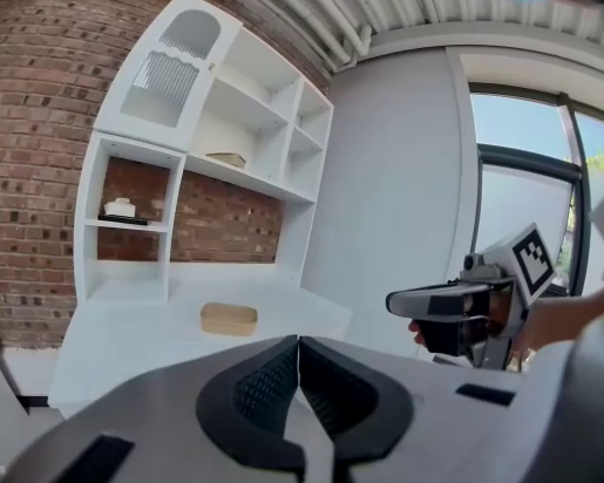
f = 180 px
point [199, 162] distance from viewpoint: 0.566 metres
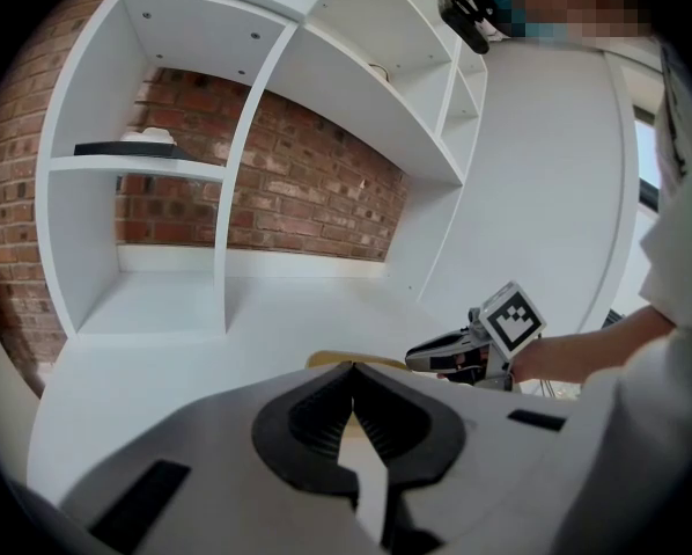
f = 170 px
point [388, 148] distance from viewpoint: 0.505 metres
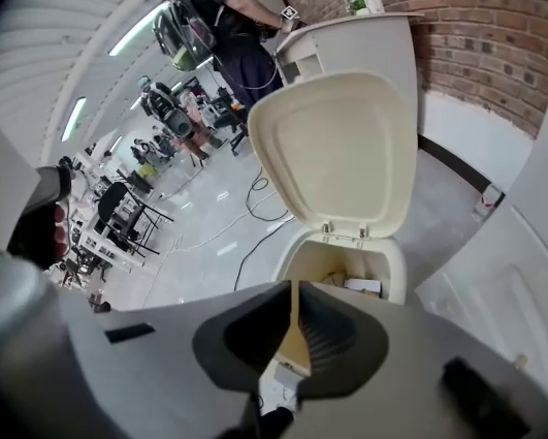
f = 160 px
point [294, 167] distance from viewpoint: 0.211 metres
